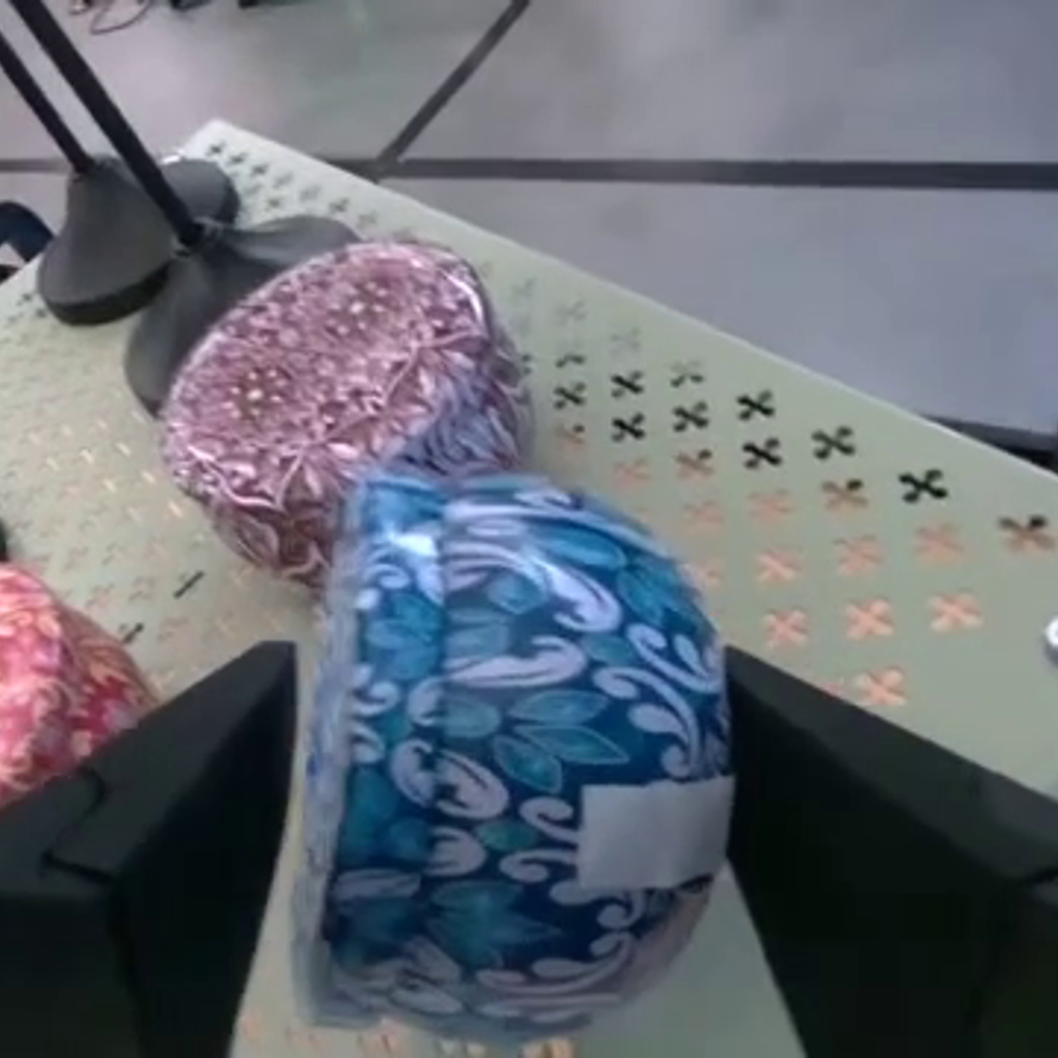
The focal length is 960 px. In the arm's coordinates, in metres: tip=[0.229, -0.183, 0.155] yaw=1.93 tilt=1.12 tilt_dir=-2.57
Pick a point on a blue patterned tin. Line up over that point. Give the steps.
Blue patterned tin: at (506, 733)
Going straight down, the gripper lands at: (509, 684)
Offset right in the image ≈ 0.006 m
Offset up in the image ≈ -0.018 m
Image right, in the arm's axes = (cos(yaw), sin(yaw)) = (cos(1.93), sin(1.93)) = (-0.352, 0.936)
Image up, in the arm's axes = (-sin(yaw), cos(yaw)) = (-0.936, -0.352)
Move = offset right * image right + offset up * image up = 0.006 * (-0.352, 0.936) + (-0.018) * (-0.936, -0.352) = (0.015, 0.012) m
New position = tip + move = (0.229, -0.183) + (0.015, 0.012) = (0.244, -0.171) m
Length of the move = sqrt(0.015^2 + 0.012^2) = 0.019 m
Already lined up (within 0.02 m)? 0.019 < 0.02, so yes
